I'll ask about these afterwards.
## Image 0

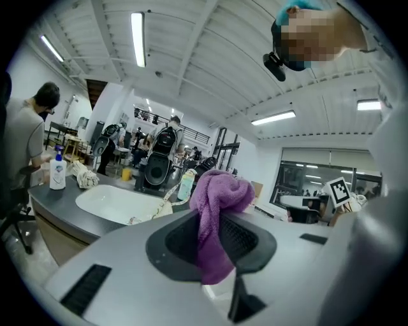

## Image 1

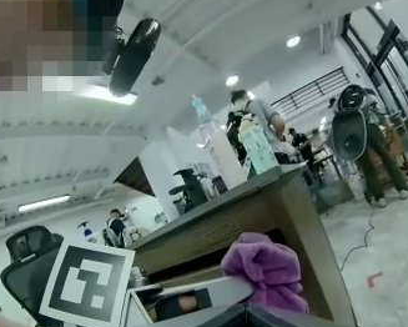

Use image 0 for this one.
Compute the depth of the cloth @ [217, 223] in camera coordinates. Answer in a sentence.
That's 0.09 metres.

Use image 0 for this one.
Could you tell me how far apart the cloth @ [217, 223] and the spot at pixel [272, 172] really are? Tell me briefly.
3.90 metres

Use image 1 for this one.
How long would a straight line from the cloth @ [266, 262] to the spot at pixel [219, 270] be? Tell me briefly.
Straight line: 0.11 metres.

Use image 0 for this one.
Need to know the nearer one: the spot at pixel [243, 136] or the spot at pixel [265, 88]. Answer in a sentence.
The spot at pixel [265, 88] is nearer the lens.

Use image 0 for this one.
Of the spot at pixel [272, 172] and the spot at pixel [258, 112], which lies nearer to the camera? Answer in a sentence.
That's the spot at pixel [258, 112].

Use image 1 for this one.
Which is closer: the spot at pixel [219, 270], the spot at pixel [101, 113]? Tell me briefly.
Should be the spot at pixel [219, 270].

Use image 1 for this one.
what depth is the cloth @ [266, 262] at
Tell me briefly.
0.16 metres, roughly.

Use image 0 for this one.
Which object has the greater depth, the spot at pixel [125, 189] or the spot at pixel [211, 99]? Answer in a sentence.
The spot at pixel [211, 99] is farther.

